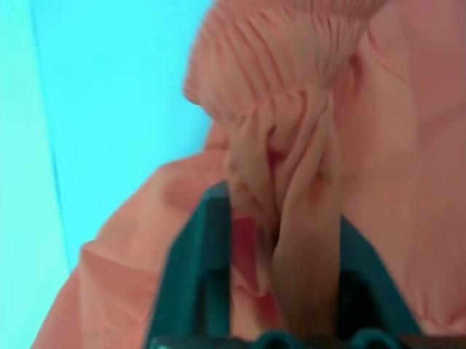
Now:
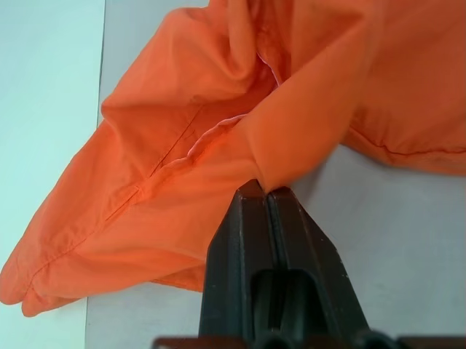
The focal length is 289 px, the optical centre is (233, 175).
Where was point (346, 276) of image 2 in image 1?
on the gripper
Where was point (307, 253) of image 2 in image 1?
on the gripper
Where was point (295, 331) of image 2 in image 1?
on the gripper
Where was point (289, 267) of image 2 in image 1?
on the gripper
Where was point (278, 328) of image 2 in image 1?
on the gripper
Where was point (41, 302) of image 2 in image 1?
out of view
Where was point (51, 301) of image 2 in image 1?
out of view
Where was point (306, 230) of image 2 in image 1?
on the gripper
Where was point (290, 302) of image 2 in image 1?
on the gripper
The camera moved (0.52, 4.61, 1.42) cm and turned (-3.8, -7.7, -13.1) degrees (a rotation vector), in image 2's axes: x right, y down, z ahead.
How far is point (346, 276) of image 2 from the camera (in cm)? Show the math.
Same point in image 1: it moves with the camera, so can't triangulate
Estimated depth ~ 6.2 cm
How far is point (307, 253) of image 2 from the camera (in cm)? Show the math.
Same point in image 1: it moves with the camera, so can't triangulate
Estimated depth ~ 6.3 cm
